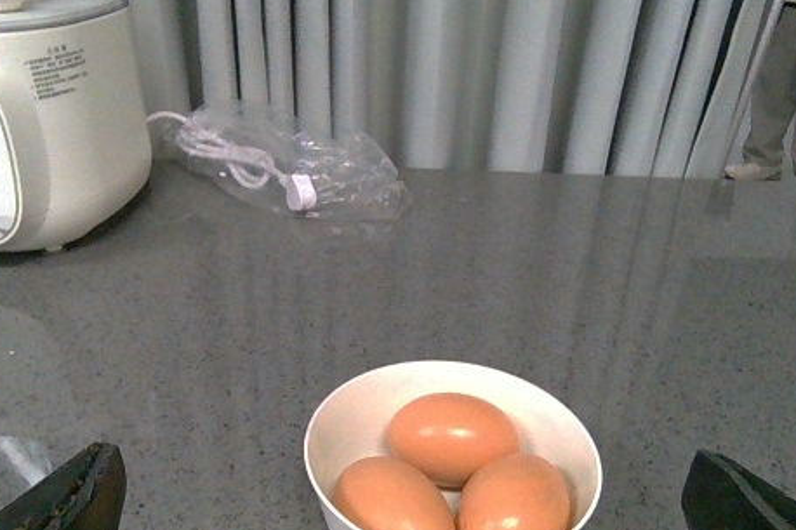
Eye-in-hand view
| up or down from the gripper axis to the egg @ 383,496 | down |
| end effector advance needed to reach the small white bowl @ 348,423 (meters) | 0.17 |
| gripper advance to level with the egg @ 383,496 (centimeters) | 12 |
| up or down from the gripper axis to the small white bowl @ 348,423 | down |
